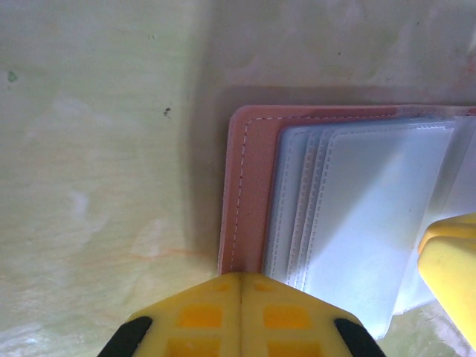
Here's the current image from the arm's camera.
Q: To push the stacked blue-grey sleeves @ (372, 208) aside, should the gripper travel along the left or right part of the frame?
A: Right.
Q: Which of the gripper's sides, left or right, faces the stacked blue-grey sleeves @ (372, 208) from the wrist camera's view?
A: Right.
